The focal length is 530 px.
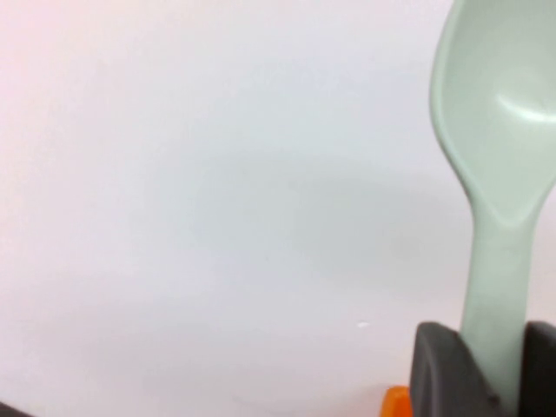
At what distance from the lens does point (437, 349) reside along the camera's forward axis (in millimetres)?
100

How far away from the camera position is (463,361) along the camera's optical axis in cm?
9.6

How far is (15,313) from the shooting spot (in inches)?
16.04

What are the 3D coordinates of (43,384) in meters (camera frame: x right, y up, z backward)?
(-0.180, -0.128, -0.413)

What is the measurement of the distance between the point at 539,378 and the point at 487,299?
0.018 metres

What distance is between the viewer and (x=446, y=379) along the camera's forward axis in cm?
9.0

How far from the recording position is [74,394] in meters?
0.406

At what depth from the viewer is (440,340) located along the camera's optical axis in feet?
0.341

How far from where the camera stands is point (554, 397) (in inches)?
4.04

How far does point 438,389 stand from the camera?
3.46 inches

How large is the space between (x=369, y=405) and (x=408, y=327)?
0.200 feet

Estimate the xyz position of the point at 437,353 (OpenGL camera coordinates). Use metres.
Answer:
(0.030, -0.025, -0.099)
